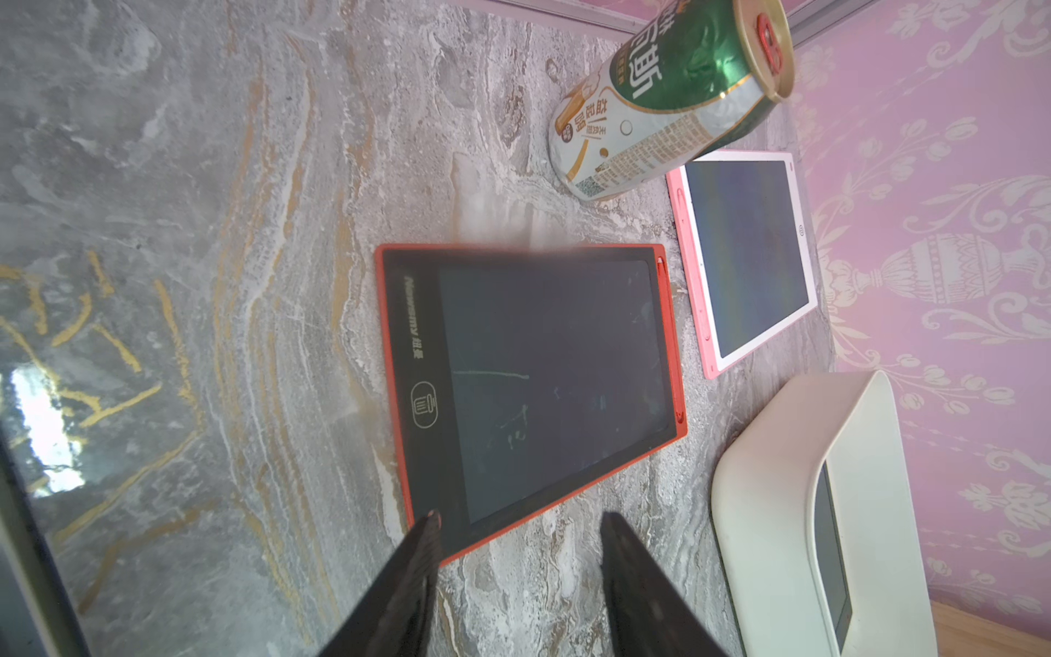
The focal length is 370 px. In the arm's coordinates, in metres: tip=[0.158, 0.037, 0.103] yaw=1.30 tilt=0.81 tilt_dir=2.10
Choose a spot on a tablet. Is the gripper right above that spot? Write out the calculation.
Tablet: at (531, 345)
Spot straight below the gripper: (403, 454)
Offset right in the picture ≈ 0.073 m
Offset up in the picture ≈ 0.047 m
Picture right, in the arm's axes = (cos(yaw), sin(yaw)) = (cos(1.30), sin(1.30)) = (0.267, 0.964)
Picture up, in the arm's axes = (-sin(yaw), cos(yaw)) = (-0.964, 0.267)
Move = offset right × picture right + offset up × picture up = 0.073 × (0.267, 0.964) + 0.047 × (-0.964, 0.267) = (-0.026, 0.083) m
New position = tip + move = (0.158, 0.037) + (-0.026, 0.083) = (0.132, 0.120) m
Length of the move = √((-0.026)² + 0.083²) = 0.087 m
Lined up (within 0.02 m)? 0.087 ≥ 0.02, so no
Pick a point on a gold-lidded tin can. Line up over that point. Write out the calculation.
Gold-lidded tin can: at (687, 87)
Spot straight below the gripper: (403, 454)
Offset right in the picture ≈ 0.087 m
Offset up in the picture ≈ 0.149 m
Picture right, in the arm's axes = (cos(yaw), sin(yaw)) = (cos(1.30), sin(1.30)) = (0.267, 0.964)
Picture up, in the arm's axes = (-sin(yaw), cos(yaw)) = (-0.964, 0.267)
Move = offset right × picture right + offset up × picture up = 0.087 × (0.267, 0.964) + 0.149 × (-0.964, 0.267) = (-0.120, 0.124) m
New position = tip + move = (0.158, 0.037) + (-0.120, 0.124) = (0.038, 0.161) m
Length of the move = √((-0.120)² + 0.124²) = 0.173 m
Already lined up (within 0.02 m)? 0.173 ≥ 0.02, so no
